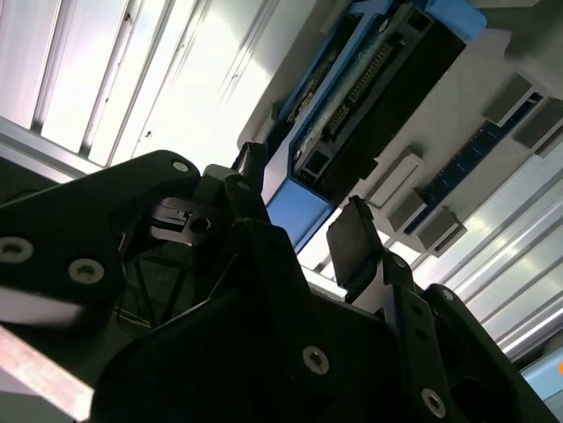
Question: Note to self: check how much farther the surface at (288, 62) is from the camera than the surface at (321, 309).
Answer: 0.169 m

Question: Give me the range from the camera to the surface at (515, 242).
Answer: 0.333 m

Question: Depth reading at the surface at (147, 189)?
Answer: 0.087 m

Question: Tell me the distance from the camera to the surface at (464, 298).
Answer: 0.370 m

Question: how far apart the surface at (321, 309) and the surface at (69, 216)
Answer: 0.059 m

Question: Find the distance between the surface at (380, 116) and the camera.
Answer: 0.119 m

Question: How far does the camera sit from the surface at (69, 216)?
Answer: 0.070 m

